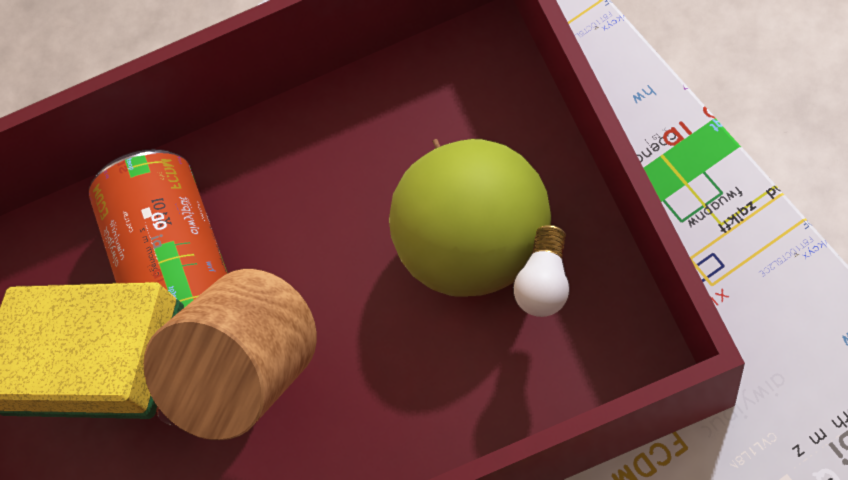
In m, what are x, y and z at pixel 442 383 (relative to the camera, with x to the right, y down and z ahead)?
(0.009, 0.070, 0.631)

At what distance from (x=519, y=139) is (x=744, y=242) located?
125 millimetres

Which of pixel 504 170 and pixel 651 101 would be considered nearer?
pixel 504 170

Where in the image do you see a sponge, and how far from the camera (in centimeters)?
(80, 349), 58.9 centimeters

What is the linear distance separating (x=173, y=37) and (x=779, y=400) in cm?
135.7

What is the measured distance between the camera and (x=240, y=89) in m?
0.69

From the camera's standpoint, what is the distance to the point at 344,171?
68.1 centimetres

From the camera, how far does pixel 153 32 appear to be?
5.958ft

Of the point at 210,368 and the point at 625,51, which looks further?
the point at 625,51

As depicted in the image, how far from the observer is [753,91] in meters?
1.63

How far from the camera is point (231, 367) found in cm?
53.3

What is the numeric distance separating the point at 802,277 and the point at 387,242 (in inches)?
8.08

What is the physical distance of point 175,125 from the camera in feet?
2.27

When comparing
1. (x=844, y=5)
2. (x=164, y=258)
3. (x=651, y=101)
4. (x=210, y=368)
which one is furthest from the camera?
(x=844, y=5)

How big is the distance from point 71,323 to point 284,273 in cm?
11.5

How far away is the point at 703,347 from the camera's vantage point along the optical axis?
0.57m

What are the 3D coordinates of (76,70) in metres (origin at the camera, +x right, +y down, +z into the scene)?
(-0.487, -0.238, 1.815)

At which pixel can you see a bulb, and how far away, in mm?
[543,275], 570 mm

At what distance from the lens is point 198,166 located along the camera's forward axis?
2.286 ft
